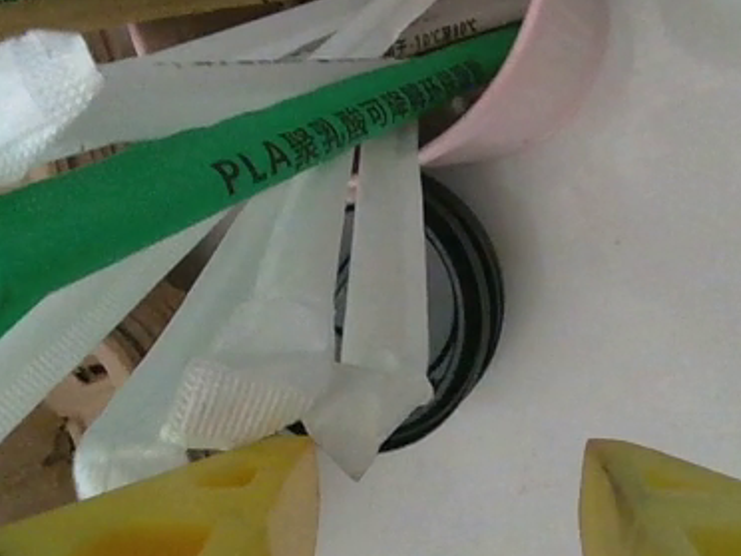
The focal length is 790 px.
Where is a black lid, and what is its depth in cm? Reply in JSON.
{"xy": [463, 295], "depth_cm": 22.6}
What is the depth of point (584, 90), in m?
0.25
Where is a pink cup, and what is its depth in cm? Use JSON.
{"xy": [518, 58], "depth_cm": 14.7}
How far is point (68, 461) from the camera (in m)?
0.28
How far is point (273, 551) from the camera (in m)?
0.07
